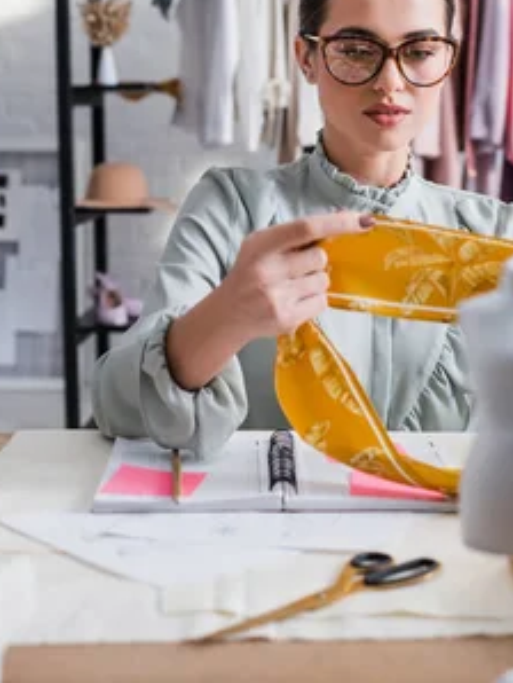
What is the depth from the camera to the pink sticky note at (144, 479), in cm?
132.0
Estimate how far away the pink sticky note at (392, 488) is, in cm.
129.8
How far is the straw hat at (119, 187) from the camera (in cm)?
388.3
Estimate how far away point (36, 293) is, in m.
4.555
